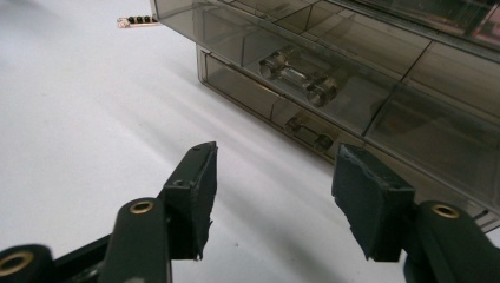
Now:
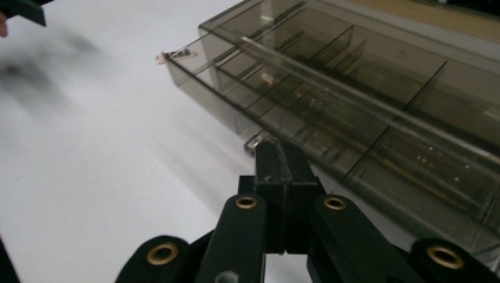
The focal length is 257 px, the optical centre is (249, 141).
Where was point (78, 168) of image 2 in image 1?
[2, 129]
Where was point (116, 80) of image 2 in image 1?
[66, 39]
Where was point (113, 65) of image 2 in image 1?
[63, 25]
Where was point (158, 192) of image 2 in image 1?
[118, 158]
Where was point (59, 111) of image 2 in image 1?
out of view
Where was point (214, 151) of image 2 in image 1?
[190, 115]
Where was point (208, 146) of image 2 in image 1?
[183, 111]
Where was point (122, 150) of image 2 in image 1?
[69, 111]
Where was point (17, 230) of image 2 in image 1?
out of view
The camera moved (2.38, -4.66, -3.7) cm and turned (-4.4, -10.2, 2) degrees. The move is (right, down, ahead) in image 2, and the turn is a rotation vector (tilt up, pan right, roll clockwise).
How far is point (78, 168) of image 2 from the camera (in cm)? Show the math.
Same point in image 1: (2, 129)
Lens distortion: small
With the camera's turn undone = (2, 129) rotated by (4.4, 10.2, -2) degrees = (76, 119)
Parallax in y = 119 - 168 = -49 px
Pixels from centre = 119 - 141 = -22 px
Depth = (focal length * move down - pixels from centre * move ahead) / parallax = (257 * (-4.66) - (-22) * (-3.7)) / (-49) = (-1197.62 - 81.4) / (-49) = -1279.02 / (-49) = 26.1 cm
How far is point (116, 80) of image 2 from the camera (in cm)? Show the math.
Same point in image 1: (66, 39)
Lens distortion: small
With the camera's turn undone = (66, 39) rotated by (4.4, 10.2, -2) degrees = (120, 33)
Parallax in y = 33 - 80 = -47 px
Pixels from centre = 33 - 141 = -108 px
Depth = (focal length * move down - pixels from centre * move ahead) / parallax = (257 * (-4.66) - (-108) * (-3.7)) / (-47) = (-1197.62 - 399.6) / (-47) = -1597.22 / (-47) = 34.0 cm
